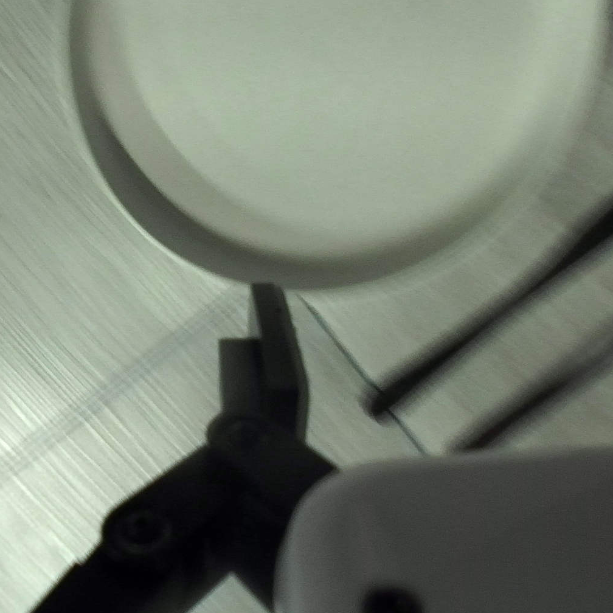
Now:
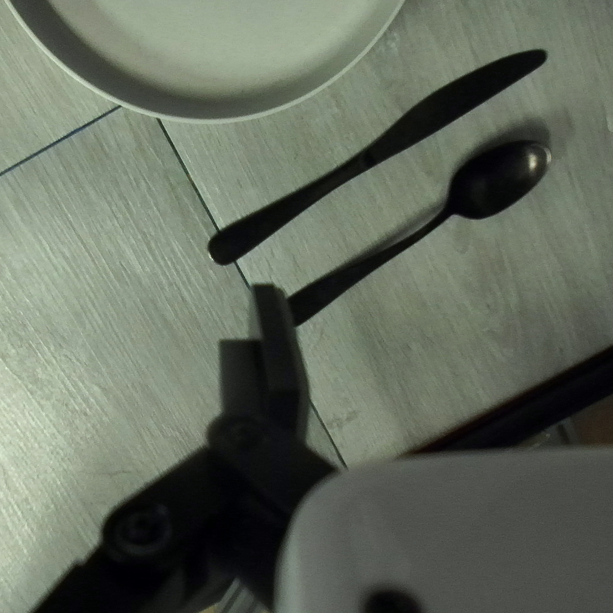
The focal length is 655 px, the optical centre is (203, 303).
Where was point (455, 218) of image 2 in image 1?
out of view
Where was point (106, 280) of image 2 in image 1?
hidden
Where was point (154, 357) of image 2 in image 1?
hidden
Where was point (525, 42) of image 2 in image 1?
out of view
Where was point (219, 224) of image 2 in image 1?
[373, 380]
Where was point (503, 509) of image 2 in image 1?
on the gripper
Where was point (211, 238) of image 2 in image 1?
[366, 397]
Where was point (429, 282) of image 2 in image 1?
out of view
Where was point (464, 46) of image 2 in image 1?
out of view
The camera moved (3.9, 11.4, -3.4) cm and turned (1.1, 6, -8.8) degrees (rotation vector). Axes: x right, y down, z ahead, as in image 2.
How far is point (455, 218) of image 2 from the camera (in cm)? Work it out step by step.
In image 1: out of view, so can't triangulate
Depth by eye ~ 42.9 cm
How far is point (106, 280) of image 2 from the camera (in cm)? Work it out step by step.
In image 1: hidden, so can't triangulate
Depth by eye ~ 42.0 cm
